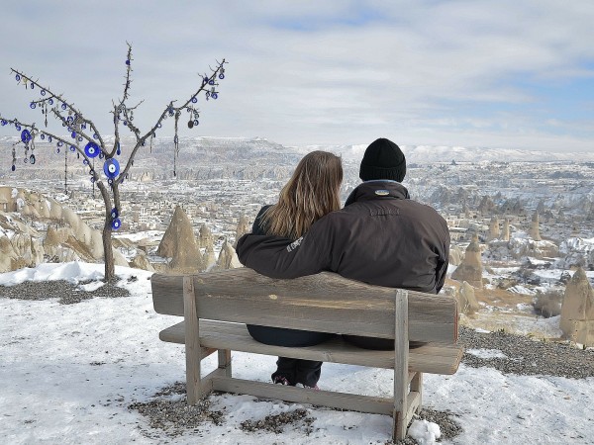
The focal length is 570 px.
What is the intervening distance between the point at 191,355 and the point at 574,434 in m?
2.57

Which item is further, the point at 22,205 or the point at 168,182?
the point at 168,182

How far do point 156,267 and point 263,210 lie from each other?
24854 mm

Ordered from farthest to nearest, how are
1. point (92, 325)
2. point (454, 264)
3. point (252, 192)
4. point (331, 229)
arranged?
point (252, 192)
point (454, 264)
point (92, 325)
point (331, 229)

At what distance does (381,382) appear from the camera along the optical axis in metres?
4.75

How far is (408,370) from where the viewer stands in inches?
133

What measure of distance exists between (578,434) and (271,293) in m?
2.22

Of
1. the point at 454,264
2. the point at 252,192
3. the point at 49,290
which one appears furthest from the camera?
the point at 252,192

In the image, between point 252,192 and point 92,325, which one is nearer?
point 92,325

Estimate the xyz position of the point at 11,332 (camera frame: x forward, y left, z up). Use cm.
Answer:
(621, 309, -119)

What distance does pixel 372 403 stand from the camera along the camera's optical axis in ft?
12.0

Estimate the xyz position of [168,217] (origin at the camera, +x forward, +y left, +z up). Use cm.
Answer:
(5712, 1275, 54)

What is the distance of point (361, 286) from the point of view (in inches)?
130

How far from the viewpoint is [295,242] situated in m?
3.36

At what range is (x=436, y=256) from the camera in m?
3.48

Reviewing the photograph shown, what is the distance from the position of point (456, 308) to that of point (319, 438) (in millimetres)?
1173

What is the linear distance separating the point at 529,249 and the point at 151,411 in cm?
7881

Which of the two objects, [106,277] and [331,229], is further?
[106,277]

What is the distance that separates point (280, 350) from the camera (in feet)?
11.9

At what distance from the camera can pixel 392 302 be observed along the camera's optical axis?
3248 mm

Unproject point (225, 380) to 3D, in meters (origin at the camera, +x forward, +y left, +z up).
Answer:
(4.11, 0.51, -1.13)

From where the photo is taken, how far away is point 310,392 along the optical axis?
12.4 feet

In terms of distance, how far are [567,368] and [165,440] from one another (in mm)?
3775
